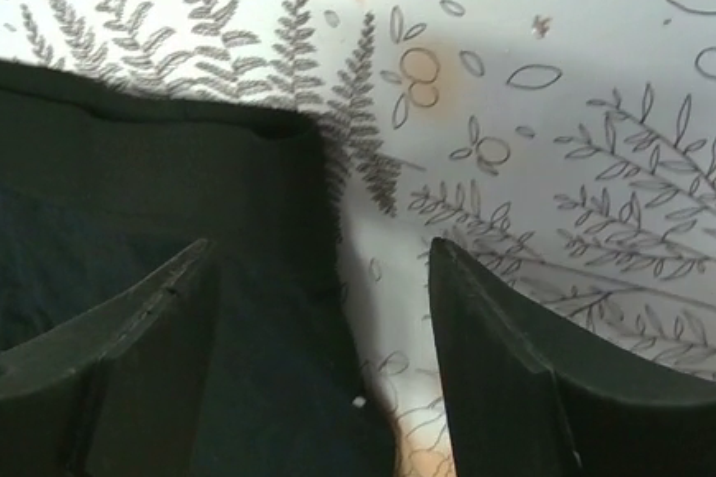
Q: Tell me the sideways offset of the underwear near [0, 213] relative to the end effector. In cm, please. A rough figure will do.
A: 12 centimetres to the left.
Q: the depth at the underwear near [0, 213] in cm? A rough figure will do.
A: 25 centimetres.
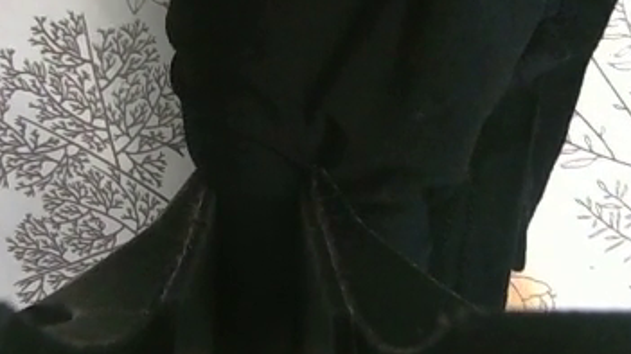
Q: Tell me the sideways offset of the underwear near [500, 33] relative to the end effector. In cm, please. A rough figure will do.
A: 4 centimetres to the right.
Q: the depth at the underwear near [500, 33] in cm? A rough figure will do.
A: 13 centimetres.
